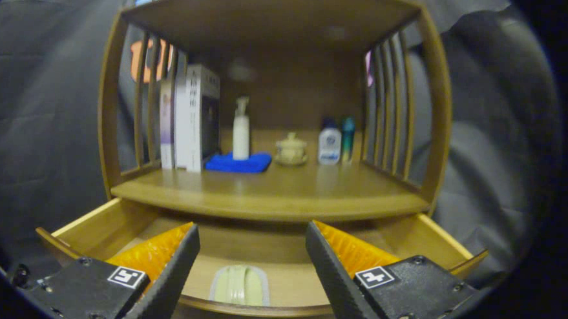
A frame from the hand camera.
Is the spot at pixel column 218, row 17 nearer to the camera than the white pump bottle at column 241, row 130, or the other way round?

the spot at pixel column 218, row 17

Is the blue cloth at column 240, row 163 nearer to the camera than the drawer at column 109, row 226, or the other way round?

the drawer

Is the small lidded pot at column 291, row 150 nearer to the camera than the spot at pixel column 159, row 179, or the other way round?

the spot at pixel column 159, row 179

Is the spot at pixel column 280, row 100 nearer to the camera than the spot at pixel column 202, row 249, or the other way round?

the spot at pixel column 202, row 249

